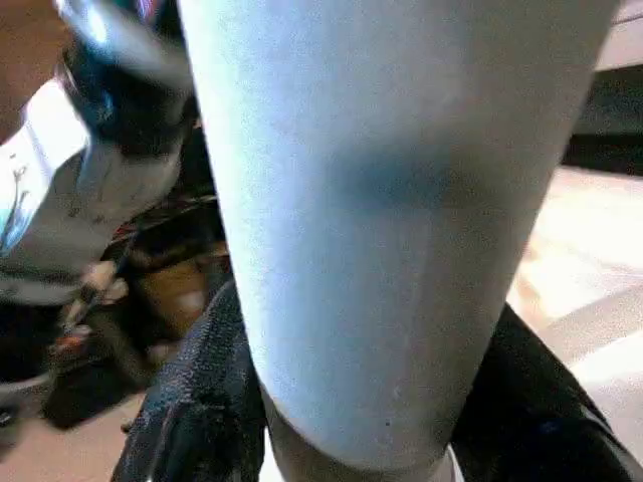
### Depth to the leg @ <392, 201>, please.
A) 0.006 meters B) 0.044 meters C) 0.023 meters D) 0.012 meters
B

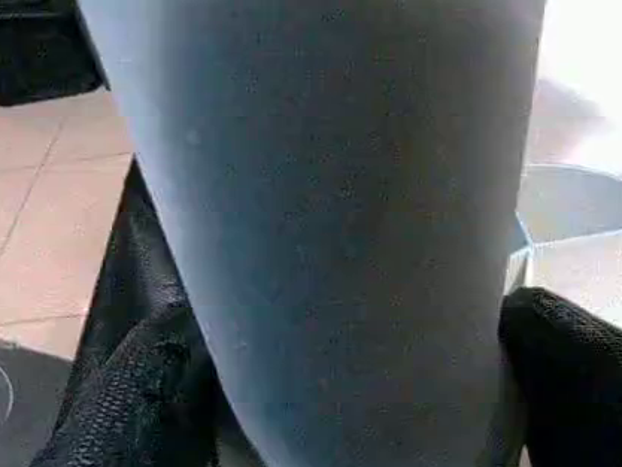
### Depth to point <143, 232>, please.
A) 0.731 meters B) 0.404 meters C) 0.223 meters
C

